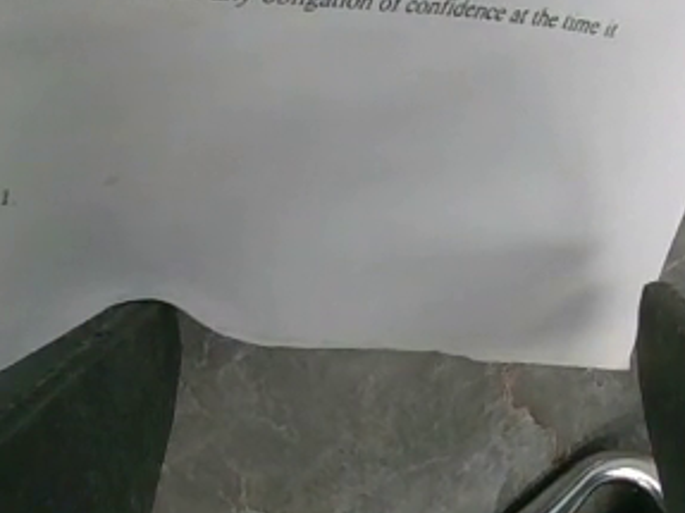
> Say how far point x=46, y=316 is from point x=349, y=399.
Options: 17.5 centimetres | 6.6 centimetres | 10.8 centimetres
6.6 centimetres
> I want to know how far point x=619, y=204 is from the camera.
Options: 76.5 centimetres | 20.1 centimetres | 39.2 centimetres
20.1 centimetres
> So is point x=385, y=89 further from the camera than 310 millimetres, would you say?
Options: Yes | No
No
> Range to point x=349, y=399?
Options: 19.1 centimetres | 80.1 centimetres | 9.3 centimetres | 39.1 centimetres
19.1 centimetres
